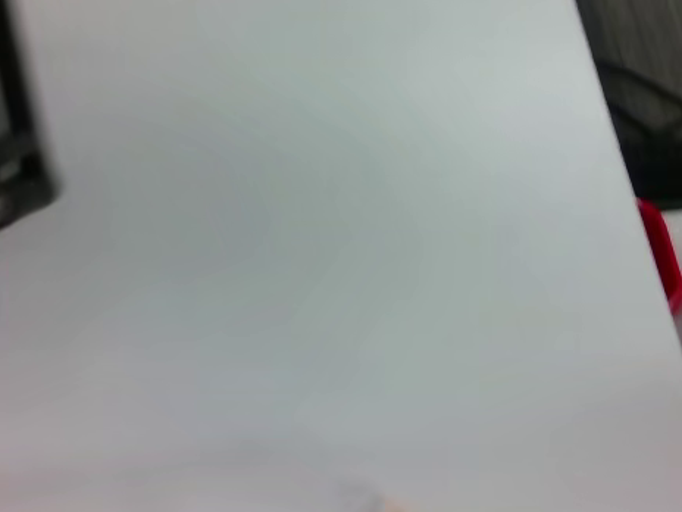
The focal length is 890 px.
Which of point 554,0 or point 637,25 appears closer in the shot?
point 554,0

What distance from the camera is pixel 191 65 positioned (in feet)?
0.98

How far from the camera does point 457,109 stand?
0.31 meters

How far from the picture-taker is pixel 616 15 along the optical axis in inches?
59.08

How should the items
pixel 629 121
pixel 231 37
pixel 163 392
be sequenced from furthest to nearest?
pixel 629 121, pixel 231 37, pixel 163 392

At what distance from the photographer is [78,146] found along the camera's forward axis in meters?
0.28

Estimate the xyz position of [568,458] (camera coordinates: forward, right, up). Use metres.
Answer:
(0.270, 0.066, -0.059)

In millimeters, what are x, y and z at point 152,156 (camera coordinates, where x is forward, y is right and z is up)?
(287, -61, 32)

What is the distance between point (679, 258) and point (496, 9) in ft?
2.68

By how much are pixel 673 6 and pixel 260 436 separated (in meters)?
1.46

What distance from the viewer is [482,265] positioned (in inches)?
11.33

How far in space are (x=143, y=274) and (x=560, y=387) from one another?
13.2cm

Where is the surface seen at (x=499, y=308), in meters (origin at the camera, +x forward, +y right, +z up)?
(0.284, 0.049, -0.016)

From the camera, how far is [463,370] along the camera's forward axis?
0.904 feet

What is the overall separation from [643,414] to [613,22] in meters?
1.34

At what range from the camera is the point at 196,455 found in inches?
10.11

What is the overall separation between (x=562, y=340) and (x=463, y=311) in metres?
0.03

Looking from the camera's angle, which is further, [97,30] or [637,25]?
[637,25]

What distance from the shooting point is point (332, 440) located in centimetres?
26.3

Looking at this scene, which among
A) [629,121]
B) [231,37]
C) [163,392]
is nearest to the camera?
[163,392]

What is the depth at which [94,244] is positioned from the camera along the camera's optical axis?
0.901 ft

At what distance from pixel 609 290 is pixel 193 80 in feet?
0.50

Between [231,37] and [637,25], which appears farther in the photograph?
[637,25]
